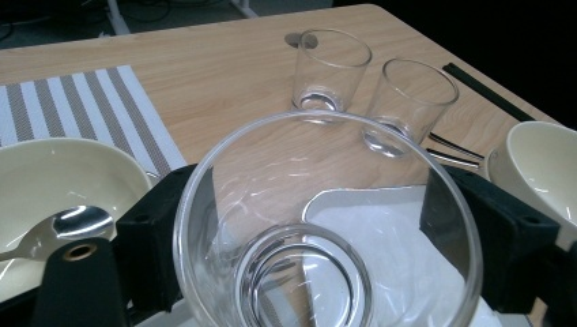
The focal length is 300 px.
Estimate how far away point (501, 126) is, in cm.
39.7
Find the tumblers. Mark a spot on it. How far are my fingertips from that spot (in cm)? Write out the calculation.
Where the fingertips would meet: pixel (314, 184), depth ≈ 11.4 cm
Tumblers: pixel (334, 70), depth ≈ 27.0 cm
Forward = object depth − fingertip depth = 27.0 − 11.4 = 15.6 cm
Right of the fingertips ≈ 3.1 cm
Down from the fingertips ≈ -9.4 cm
Straight-line distance = √(forward² + right² + down²) = √(15.6² + 3.1² + (-9.4)²) = 18.5 cm
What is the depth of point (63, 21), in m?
1.383
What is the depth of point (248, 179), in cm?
11.0
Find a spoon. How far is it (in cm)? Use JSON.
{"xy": [74, 225], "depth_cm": 19.6}
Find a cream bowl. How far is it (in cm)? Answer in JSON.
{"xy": [60, 179], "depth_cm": 19.6}
